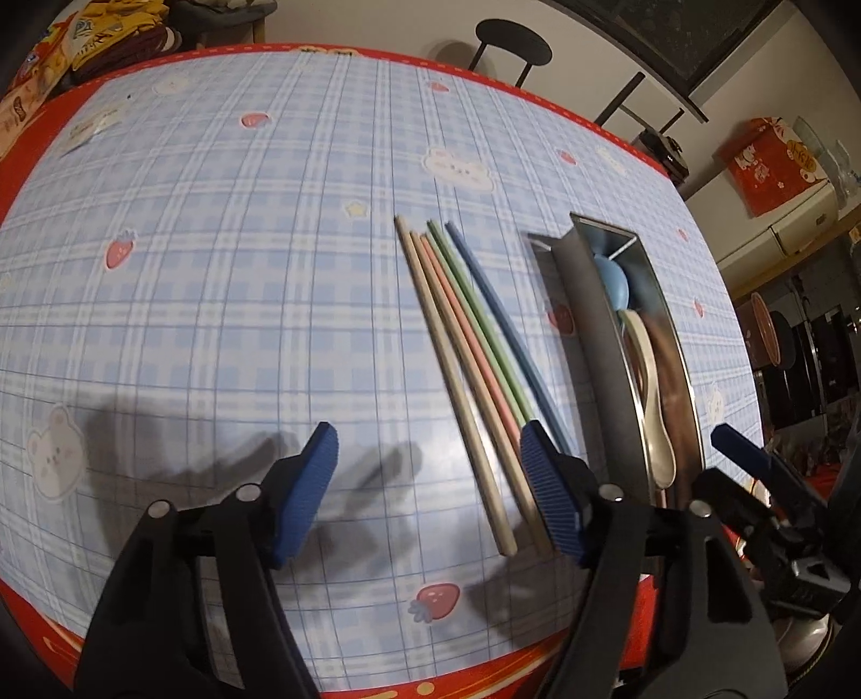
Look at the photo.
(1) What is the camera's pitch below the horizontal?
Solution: 63°.
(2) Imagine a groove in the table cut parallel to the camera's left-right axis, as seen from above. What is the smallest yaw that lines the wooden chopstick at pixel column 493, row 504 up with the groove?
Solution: 71°.
